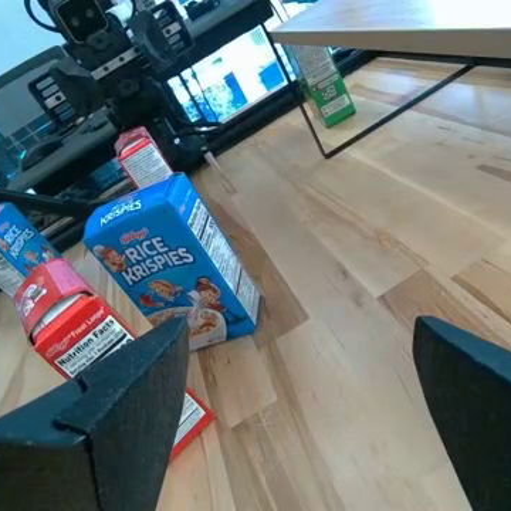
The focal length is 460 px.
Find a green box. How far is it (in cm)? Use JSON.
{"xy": [312, 58], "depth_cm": 54.8}
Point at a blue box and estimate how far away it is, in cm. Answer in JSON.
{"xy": [155, 239], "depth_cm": 30.5}
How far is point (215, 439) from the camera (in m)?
0.28
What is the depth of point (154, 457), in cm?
8.3
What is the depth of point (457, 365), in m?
0.08
